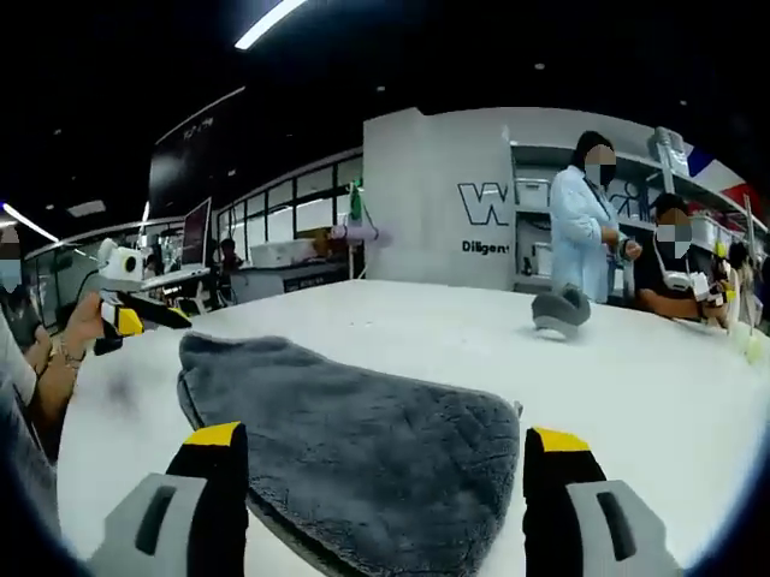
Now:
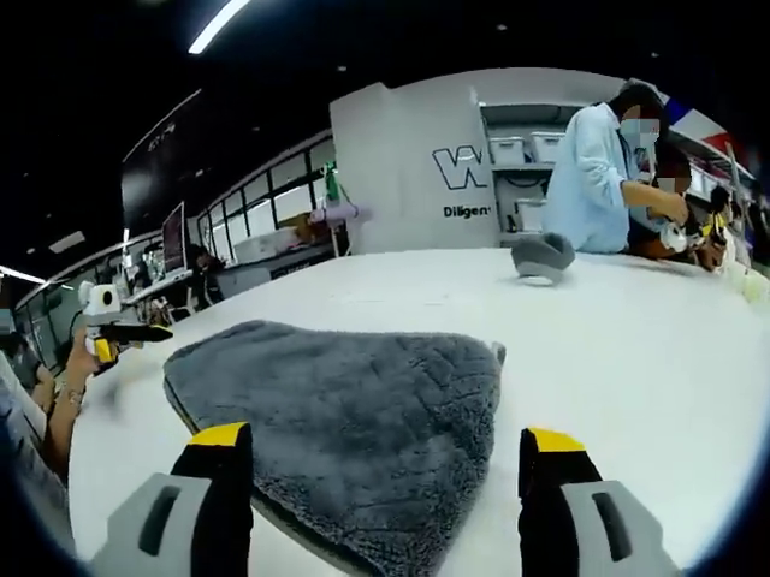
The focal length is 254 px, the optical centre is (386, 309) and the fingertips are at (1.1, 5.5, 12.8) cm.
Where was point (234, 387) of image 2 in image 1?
[260, 413]
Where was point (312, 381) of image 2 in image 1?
[343, 421]
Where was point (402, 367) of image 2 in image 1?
[434, 420]
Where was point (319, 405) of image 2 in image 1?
[352, 448]
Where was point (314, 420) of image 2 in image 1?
[348, 463]
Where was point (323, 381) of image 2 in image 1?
[354, 423]
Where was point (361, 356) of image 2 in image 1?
[393, 402]
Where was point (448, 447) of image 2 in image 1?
[473, 503]
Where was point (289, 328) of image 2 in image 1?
[316, 357]
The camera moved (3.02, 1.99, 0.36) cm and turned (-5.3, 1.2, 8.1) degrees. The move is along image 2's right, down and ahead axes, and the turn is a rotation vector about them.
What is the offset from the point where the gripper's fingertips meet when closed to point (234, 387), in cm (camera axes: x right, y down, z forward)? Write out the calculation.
Match in image 1: (260, 413)
Lens distortion: too large to triangulate
Depth ≈ 18.5 cm
Right of the camera ≈ -13.3 cm
Down from the camera ≈ 6.8 cm
From the fingertips = (right, down, depth) - fingertips = (-13.3, 6.8, 18.5) - (1.1, 5.5, 12.8) = (-14.4, 1.3, 5.7) cm
If I closed now, would that point be between the fingertips? no
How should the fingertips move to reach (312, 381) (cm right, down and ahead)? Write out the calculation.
Match in image 1: (343, 421)
Lens distortion: small
Without the rotation = (343, 421) rotated by (5.3, -1.2, -8.1) degrees = (353, 399)
Disparity in x = 353 - 312 = 41 px
Pixels from centre = 353 - 386 = -33 px
Depth = (focal length · move right - pixels from centre · move ahead) / disparity = (254 · 3.02 - (-33) · 0.36) / 41 = (767.08 - (-11.88)) / 41 = 778.96 / 41 = 19.0 cm
Right of the camera ≈ -5.9 cm
Down from the camera ≈ 5.7 cm
From the fingertips = (right, down, depth) - fingertips = (-5.9, 5.7, 19.0) - (1.1, 5.5, 12.8) = (-7.0, 0.2, 6.2) cm
If I closed now, would that point be between the fingertips? no
